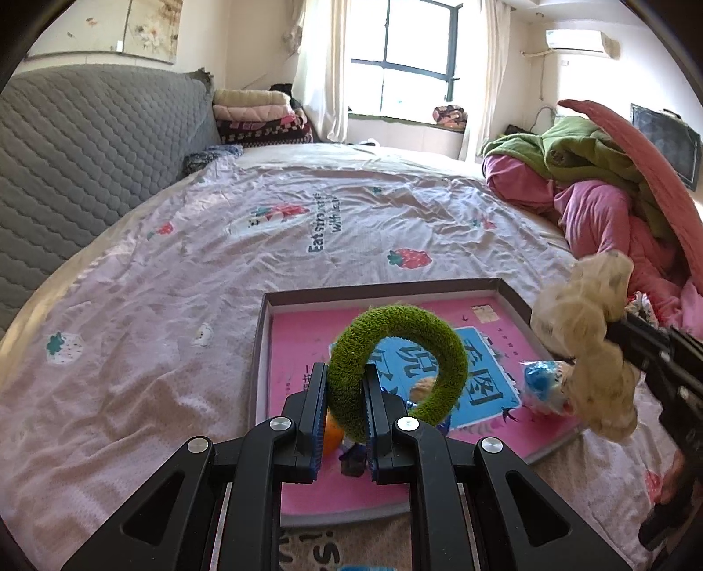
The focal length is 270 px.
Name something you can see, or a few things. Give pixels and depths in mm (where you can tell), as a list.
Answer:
- bed sheet (176,286): 312 mm
- grey quilted headboard (88,145)
- orange ball (332,433): 168 mm
- cream scrunchie (585,343)
- fuzzy green ring scrunchie (396,365)

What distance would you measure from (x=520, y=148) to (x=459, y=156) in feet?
7.234

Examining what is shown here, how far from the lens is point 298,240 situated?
42.8 centimetres

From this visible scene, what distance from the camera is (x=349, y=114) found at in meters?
2.229

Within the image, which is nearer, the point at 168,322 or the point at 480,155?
the point at 168,322

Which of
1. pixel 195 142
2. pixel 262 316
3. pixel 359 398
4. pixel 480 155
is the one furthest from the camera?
pixel 480 155

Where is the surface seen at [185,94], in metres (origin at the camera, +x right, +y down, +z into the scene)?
(-0.808, -1.032, 0.867)

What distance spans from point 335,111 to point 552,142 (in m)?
2.039

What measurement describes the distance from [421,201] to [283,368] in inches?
20.72

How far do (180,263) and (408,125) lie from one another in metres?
2.798

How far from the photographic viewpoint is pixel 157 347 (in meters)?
0.232

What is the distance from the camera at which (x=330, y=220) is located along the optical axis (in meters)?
0.487

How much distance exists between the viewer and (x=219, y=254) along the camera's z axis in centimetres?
37.7

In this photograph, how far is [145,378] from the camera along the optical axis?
0.200m

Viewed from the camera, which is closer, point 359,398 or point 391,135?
point 359,398

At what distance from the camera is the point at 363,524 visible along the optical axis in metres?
0.135

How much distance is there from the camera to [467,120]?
2.263 m

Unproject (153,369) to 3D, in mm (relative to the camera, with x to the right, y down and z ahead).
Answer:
(-189, 66, 210)
